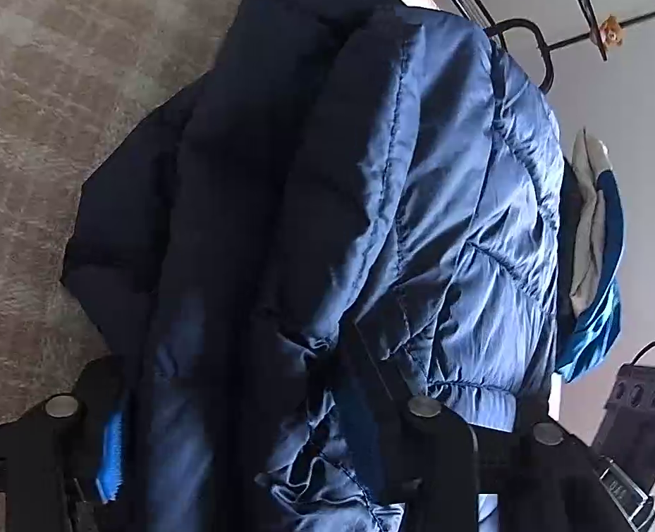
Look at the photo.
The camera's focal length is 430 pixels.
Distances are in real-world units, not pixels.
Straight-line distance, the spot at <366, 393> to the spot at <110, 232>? ~0.081 metres
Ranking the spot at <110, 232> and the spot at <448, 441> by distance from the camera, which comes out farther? The spot at <110, 232>
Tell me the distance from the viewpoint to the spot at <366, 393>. ~0.092 metres
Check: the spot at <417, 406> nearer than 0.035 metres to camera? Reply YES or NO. NO
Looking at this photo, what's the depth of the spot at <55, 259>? ~0.109 metres
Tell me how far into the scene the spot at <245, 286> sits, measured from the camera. ~0.111 metres
